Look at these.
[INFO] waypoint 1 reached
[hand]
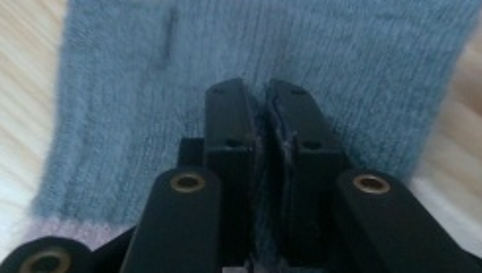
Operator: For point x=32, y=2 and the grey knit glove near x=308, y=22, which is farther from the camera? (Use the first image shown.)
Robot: point x=32, y=2
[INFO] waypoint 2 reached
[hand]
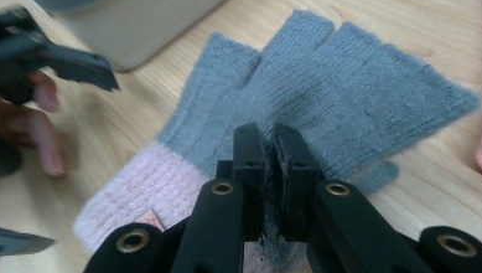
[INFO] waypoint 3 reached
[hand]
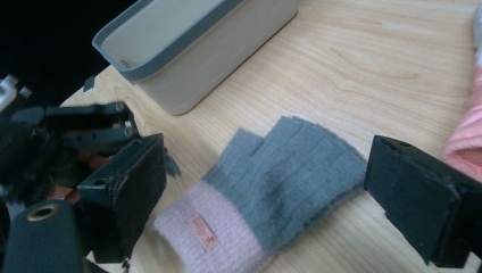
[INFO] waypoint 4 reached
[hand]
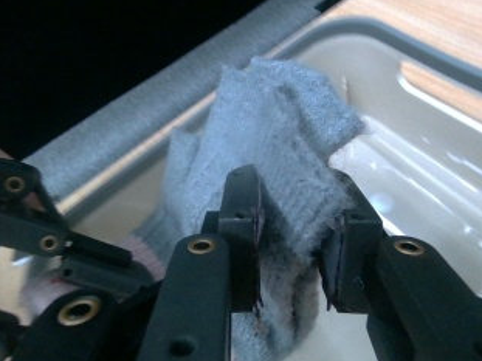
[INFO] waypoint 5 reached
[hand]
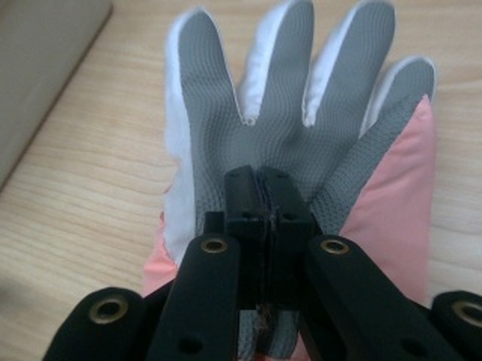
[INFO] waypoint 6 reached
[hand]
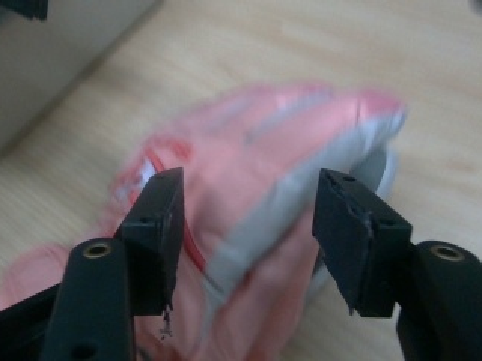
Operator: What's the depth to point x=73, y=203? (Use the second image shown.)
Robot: 19.4 cm
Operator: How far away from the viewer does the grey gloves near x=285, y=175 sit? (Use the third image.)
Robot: 20.9 cm
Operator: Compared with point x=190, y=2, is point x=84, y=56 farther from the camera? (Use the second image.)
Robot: no
